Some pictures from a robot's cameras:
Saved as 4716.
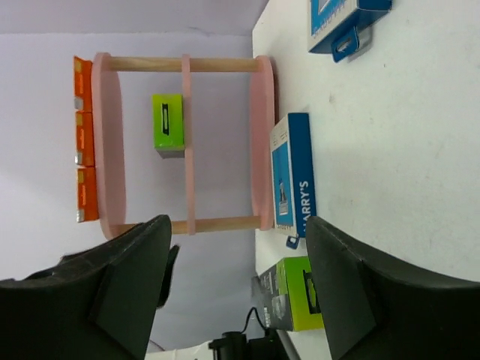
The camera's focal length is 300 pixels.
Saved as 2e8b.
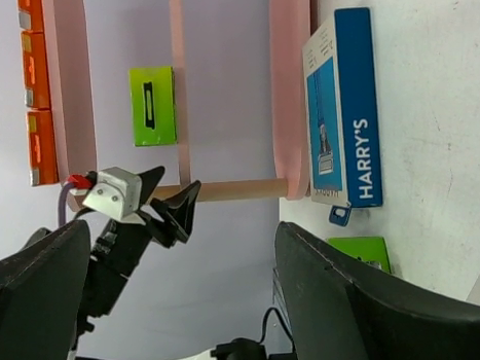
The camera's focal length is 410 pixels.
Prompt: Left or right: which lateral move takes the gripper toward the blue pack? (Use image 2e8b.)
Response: right

